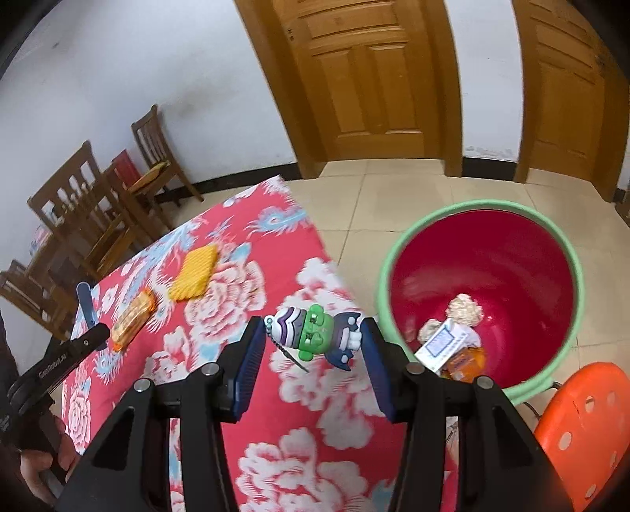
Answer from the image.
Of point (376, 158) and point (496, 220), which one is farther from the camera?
point (376, 158)

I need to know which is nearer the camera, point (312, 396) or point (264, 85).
point (312, 396)

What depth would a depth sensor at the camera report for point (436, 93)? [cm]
approx. 97.6cm

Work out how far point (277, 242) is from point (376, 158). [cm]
approx. 139.5cm

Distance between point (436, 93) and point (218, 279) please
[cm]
approx. 142.8cm

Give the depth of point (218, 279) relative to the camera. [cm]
approx. 28.7cm

